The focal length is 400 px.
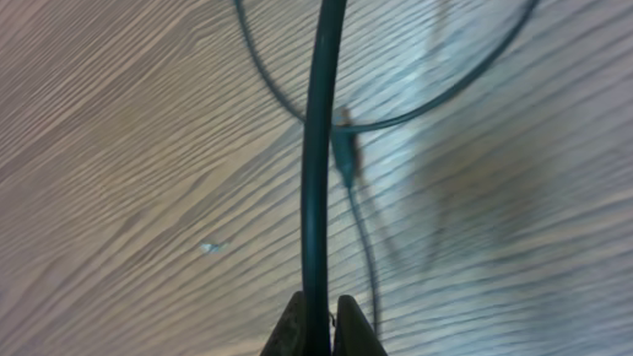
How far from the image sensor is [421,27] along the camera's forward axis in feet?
0.741

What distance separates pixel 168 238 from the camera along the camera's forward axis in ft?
1.009

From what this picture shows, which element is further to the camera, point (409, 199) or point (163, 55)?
point (163, 55)

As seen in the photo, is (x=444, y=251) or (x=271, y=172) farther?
(x=271, y=172)

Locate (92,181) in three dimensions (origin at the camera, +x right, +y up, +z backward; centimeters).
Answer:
(-17.8, -0.2, -32.4)

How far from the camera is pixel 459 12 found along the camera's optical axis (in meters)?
0.218

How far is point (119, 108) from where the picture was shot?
304mm

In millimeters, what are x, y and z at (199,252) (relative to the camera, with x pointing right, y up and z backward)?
(-86, -55, -300)

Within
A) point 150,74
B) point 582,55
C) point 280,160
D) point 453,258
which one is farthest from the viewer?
point 150,74

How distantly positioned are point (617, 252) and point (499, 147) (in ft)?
0.276

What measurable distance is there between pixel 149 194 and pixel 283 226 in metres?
0.112

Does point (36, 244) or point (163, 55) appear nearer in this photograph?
point (163, 55)

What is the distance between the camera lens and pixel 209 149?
284 mm

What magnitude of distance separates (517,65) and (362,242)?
5.45 inches

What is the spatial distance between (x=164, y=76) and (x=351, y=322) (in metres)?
0.259

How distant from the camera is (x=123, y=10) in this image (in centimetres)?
29.1

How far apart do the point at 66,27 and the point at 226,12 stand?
0.461 feet

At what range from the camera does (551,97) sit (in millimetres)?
209

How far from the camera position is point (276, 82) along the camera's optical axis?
260mm

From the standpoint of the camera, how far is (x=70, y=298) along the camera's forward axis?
13.84 inches

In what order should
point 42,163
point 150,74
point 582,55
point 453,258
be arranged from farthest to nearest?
1. point 42,163
2. point 150,74
3. point 453,258
4. point 582,55

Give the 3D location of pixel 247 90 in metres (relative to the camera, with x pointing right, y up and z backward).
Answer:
(-0.046, 0.059, -0.268)

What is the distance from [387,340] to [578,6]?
0.738 ft
